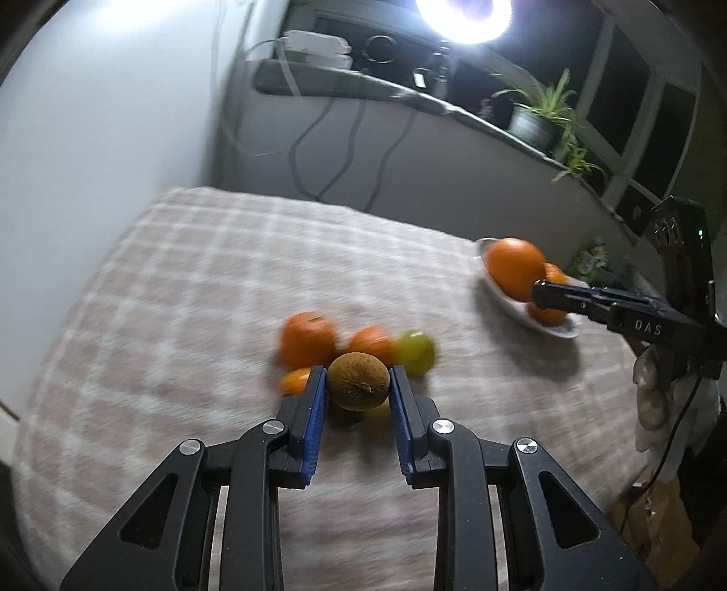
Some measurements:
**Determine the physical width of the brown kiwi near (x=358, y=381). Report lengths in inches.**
Somewhere near 1.0 in.

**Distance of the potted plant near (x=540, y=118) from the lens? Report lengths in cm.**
Maybe 52.3 cm.

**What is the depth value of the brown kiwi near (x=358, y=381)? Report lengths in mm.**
Roughly 107 mm from the viewpoint.

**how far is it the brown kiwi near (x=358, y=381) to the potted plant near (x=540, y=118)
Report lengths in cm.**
They're about 84.2 cm apart.

